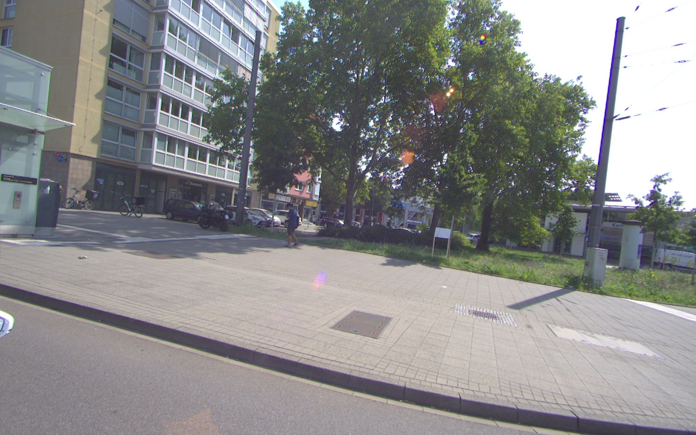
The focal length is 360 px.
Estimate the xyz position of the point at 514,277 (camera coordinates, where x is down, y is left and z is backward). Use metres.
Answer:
(1.74, -5.91, -12.81)

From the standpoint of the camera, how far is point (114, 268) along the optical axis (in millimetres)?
6757

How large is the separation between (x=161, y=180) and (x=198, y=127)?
16.6 ft

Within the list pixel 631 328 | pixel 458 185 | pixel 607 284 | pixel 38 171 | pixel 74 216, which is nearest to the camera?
pixel 631 328

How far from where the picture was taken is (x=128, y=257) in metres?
8.28

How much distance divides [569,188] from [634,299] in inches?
1037

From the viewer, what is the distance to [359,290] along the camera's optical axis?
8.03m

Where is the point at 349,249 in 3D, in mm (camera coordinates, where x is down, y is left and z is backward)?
(885, -12, -14902)

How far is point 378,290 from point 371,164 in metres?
21.8

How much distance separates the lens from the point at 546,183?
96.4 feet

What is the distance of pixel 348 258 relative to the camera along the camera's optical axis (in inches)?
499

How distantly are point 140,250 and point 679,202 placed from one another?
23.6m

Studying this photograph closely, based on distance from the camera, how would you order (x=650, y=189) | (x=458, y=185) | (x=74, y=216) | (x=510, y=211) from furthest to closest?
(x=510, y=211) → (x=650, y=189) → (x=74, y=216) → (x=458, y=185)

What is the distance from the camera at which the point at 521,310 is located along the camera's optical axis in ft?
26.1

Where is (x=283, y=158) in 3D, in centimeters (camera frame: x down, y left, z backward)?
(-343, 340, -1846)

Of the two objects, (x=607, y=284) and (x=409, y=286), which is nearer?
(x=409, y=286)

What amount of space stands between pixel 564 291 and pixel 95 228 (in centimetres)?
1651

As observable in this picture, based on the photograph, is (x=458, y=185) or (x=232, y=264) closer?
(x=232, y=264)

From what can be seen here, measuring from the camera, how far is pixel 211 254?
33.9ft

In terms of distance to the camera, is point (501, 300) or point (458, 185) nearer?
point (501, 300)

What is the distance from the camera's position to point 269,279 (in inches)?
309

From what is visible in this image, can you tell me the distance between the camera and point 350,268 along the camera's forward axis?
1071 cm

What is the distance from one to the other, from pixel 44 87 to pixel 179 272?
19.7ft
